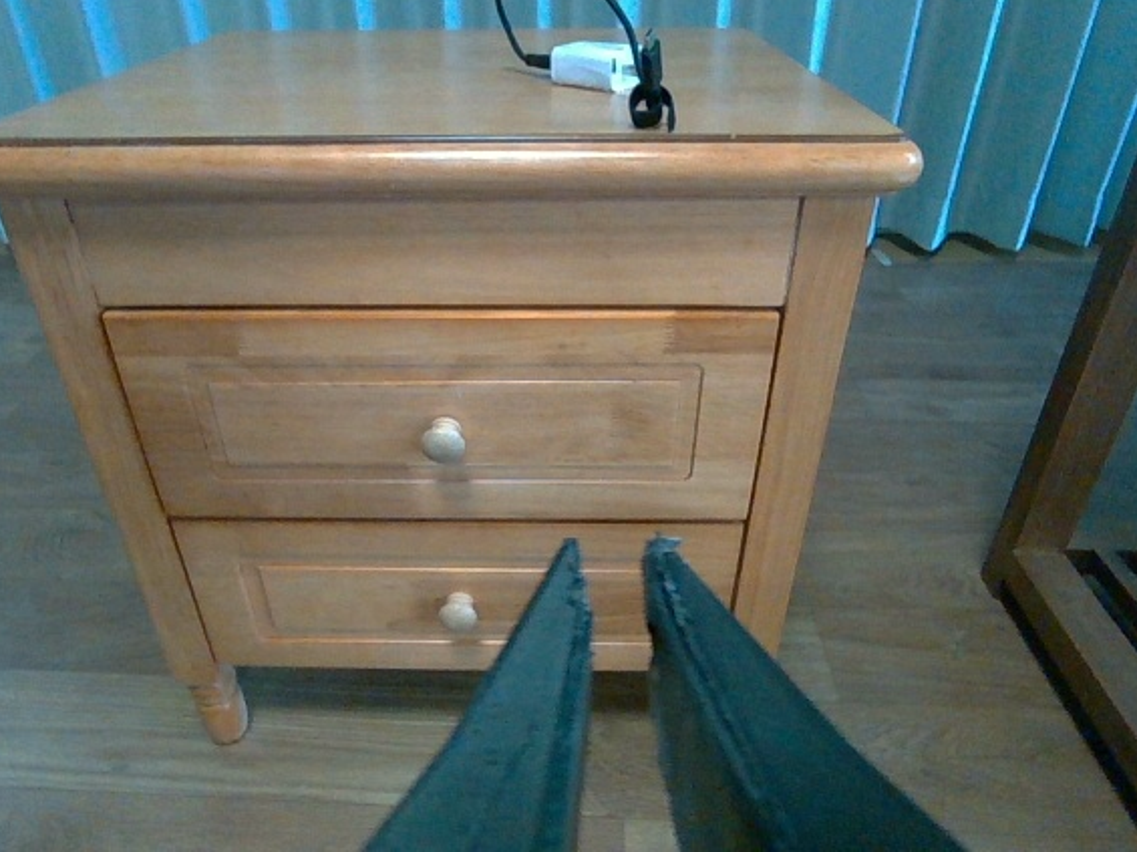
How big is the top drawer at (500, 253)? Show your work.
Actual size ≈ 36.8 cm
Endpoints: (83, 253), (789, 253)
Size in the image = 789 − 83 = 706 px
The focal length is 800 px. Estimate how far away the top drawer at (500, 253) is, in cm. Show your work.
Distance = focal length × actual size / size in the image = 800 × 36.8 / 706 = 41.7 cm
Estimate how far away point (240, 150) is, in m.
0.383
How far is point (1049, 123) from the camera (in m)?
1.395
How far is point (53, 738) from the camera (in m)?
0.665
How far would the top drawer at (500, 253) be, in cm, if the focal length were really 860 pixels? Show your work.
Distance = focal length × actual size / size in the image = 860 × 36.8 / 706 = 44.8 cm
